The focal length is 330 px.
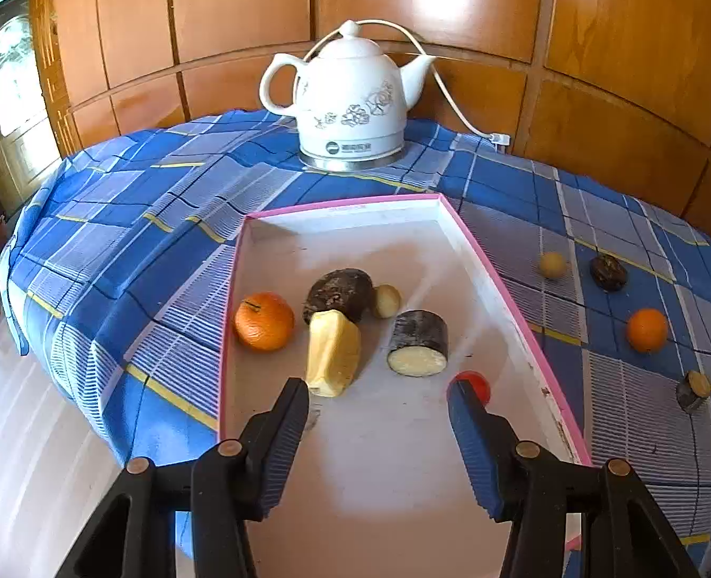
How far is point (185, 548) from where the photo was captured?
0.125 m

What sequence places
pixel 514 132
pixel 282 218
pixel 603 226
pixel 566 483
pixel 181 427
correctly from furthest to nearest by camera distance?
pixel 514 132 → pixel 603 226 → pixel 282 218 → pixel 181 427 → pixel 566 483

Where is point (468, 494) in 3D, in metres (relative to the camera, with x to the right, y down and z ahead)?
(0.061, 0.113, 0.146)

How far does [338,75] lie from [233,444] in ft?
1.280

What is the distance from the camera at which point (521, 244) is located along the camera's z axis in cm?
29.9

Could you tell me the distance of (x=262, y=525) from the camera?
0.137 metres

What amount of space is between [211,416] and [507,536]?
0.625ft

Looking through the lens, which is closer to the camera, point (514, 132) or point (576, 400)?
point (576, 400)

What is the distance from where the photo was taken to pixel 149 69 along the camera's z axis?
588mm

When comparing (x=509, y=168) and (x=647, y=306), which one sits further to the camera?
(x=509, y=168)

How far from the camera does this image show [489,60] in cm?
39.9

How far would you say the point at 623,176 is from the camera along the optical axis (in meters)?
0.412

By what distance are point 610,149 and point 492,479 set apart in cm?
60.2

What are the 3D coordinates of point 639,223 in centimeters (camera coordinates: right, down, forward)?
(42.9, -10.6, 34.8)

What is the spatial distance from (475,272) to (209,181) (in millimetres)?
347

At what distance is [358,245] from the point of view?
0.953 ft

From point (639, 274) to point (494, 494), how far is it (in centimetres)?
37.8

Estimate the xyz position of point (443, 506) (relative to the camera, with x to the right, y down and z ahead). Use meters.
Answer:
(0.046, 0.117, 0.142)

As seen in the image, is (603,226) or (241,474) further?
(603,226)

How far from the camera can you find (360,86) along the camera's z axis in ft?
1.091

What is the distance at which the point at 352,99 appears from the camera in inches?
13.39

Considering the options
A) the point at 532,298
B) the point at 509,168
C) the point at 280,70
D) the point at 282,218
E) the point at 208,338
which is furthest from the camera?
the point at 280,70

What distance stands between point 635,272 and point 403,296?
292 millimetres
